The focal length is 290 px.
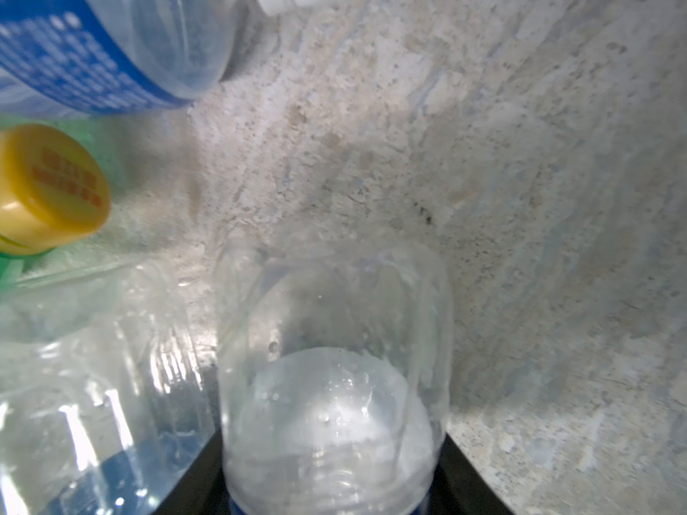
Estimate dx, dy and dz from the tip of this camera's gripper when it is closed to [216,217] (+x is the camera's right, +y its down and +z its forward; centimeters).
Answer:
(-4.0, -6.3, 0.9)

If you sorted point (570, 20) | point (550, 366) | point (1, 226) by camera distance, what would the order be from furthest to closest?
1. point (550, 366)
2. point (570, 20)
3. point (1, 226)

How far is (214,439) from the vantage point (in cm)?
7.4

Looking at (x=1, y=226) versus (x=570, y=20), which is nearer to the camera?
(x=1, y=226)

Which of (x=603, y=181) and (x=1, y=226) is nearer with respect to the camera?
(x=1, y=226)

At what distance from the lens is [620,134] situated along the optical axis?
9.4 cm

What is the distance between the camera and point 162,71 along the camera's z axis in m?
0.058

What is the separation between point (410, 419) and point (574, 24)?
0.384ft

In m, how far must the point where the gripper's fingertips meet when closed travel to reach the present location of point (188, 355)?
0.063

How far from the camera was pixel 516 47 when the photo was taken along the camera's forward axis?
0.295ft

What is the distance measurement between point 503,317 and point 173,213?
0.125m

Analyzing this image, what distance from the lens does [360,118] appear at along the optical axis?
96mm

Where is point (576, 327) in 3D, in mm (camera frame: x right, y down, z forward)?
(81, 23, 106)

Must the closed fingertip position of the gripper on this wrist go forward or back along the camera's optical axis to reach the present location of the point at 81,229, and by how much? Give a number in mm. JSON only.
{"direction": "back", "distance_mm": 18}

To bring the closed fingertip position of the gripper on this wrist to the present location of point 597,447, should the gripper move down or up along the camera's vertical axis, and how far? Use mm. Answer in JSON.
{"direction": "down", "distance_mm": 18}

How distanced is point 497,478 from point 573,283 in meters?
0.078

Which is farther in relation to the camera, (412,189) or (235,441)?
(412,189)

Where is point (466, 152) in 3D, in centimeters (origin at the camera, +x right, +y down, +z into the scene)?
(4.0, -3.2, 9.6)

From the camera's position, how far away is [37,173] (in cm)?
6.8

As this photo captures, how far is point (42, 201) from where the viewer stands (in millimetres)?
67

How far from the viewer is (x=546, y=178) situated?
3.82 inches

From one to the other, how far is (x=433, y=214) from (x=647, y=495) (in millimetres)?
132

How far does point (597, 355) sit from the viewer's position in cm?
10.8

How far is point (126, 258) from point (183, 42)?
82 millimetres

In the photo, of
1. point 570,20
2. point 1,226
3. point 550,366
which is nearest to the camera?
point 1,226

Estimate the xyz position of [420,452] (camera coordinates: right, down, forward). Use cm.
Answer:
(1.9, 4.5, 7.3)
